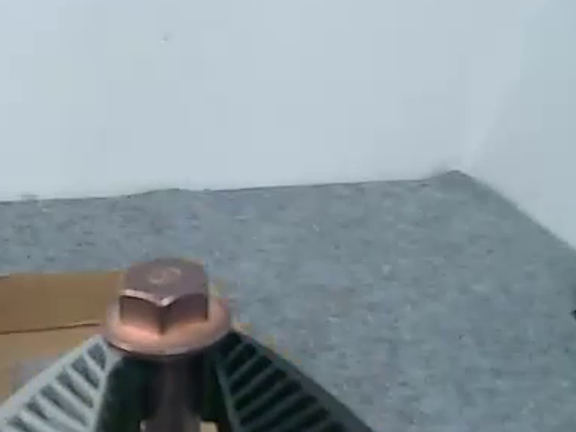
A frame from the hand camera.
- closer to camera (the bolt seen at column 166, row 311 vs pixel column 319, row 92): bolt seen at column 166, row 311
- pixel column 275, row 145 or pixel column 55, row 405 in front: pixel column 55, row 405
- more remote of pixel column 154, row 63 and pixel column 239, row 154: pixel column 239, row 154
